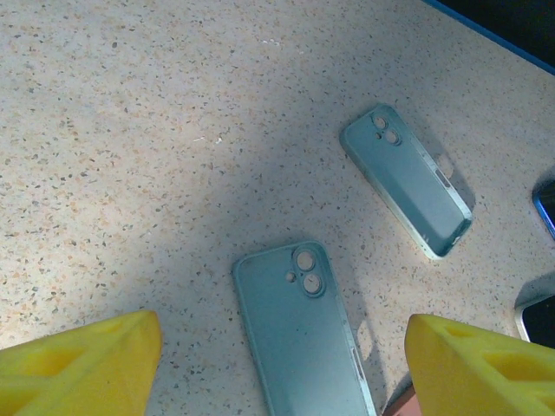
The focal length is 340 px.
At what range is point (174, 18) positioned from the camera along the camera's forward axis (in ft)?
0.95

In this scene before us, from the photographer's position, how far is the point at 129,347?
77 mm

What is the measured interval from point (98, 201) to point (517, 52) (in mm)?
607

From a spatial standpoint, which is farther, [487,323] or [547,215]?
[547,215]

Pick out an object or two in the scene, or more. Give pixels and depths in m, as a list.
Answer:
- teal phone case [299,329]: 0.243 m

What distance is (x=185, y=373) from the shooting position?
21.1 cm

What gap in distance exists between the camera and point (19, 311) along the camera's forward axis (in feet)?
0.63

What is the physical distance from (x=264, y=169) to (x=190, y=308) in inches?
4.73

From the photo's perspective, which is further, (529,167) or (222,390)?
(529,167)

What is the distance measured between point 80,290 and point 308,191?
0.587ft

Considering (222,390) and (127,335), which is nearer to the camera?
(127,335)

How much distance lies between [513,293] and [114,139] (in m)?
0.39

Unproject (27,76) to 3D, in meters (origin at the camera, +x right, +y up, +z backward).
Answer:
(-0.173, 0.091, -0.231)

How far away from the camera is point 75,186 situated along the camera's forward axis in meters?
0.22

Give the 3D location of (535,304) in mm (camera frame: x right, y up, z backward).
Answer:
(255, -96, -330)

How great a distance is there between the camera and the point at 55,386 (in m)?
0.06

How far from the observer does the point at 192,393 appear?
8.25 inches

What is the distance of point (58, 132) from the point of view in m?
0.23
